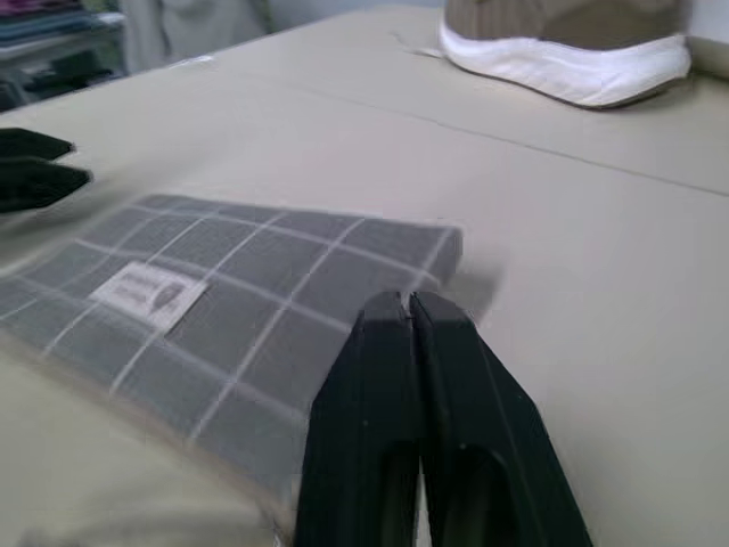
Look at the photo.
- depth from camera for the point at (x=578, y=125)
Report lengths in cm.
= 32.1
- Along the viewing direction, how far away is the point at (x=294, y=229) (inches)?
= 7.9
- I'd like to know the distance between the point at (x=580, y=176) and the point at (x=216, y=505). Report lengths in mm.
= 253
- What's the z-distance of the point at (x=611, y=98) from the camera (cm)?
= 33.1
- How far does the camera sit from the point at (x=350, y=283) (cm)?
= 16.7
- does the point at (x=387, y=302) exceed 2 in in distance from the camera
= Yes
